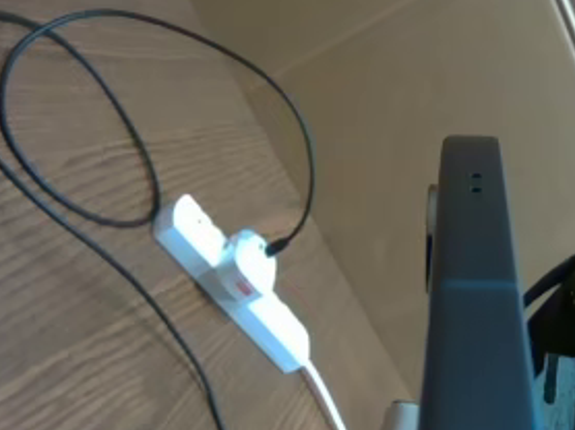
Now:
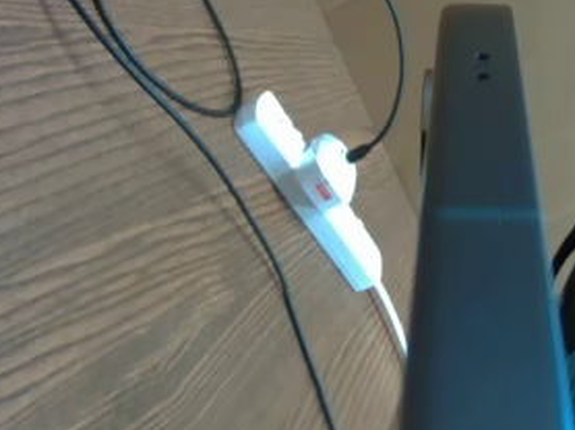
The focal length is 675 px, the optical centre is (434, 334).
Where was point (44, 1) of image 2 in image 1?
out of view
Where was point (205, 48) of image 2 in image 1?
[121, 160]
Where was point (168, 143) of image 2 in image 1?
[83, 266]
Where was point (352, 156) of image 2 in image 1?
[272, 249]
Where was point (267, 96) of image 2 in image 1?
[185, 199]
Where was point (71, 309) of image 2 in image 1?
out of view
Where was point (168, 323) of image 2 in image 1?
out of view
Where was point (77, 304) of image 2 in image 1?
out of view
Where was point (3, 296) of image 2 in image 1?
out of view
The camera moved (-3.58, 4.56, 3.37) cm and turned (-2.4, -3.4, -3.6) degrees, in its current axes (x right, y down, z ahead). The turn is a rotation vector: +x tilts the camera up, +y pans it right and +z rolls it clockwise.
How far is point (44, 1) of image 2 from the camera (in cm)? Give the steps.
Match in image 1: out of view, so can't triangulate
Depth by eye ≈ 38.6 cm
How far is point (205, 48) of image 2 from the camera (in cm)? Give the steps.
Match in image 1: (121, 160)
Lens distortion: small
Without the rotation = (121, 160) rotated by (2.4, 3.4, 3.6) degrees = (177, 116)
Disparity in y = 116 - 48 = 68 px
Pixels from centre = 116 - 334 = -218 px
Depth = (focal length × move down - pixels from centre × move ahead) / disparity = (675 × 4.56 - (-218) × 3.37) / 68 = (3078 - (-734.66)) / 68 = 3812.66 / 68 = 56.1 cm
